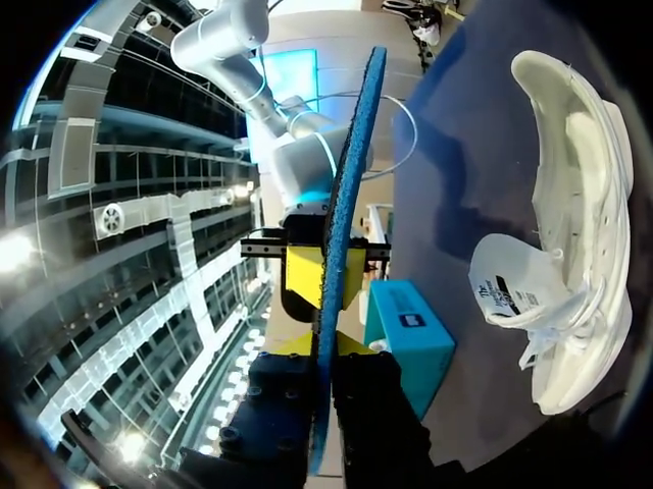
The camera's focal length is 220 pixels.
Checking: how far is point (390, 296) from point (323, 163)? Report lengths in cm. 40.9cm
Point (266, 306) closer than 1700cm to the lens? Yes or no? yes
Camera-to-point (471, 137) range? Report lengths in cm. 28.3cm
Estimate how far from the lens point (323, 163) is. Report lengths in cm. 32.1cm
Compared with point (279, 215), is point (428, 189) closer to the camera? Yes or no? yes
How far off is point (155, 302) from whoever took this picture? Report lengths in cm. 306.0cm
